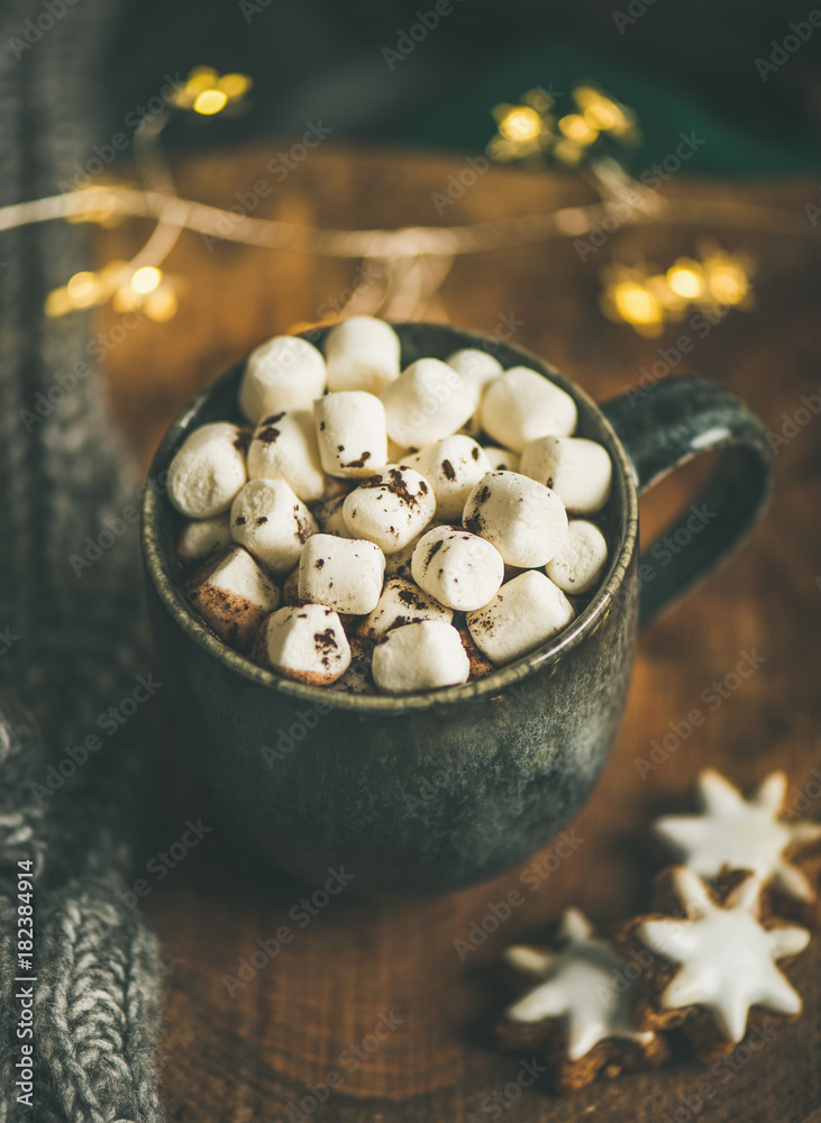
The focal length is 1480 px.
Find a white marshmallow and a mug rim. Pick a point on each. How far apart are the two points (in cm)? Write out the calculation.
White marshmallow: pixel (520, 618), depth: about 25.5 cm
Mug rim: pixel (386, 701), depth: about 24.4 cm
Offset in the image plane: about 2.6 cm
Depth offset = 25.5 - 24.4 = 1.1 cm
Distance = sqrt(offset in the image plane^2 + depth offset^2) = sqrt(2.6^2 + 1.1^2) = 2.8 cm
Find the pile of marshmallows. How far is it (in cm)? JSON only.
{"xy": [388, 512], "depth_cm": 26.1}
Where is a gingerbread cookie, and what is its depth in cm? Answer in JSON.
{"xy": [712, 962], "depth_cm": 28.4}
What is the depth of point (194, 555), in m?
0.276
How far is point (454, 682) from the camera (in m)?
0.249
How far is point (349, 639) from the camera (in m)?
0.261
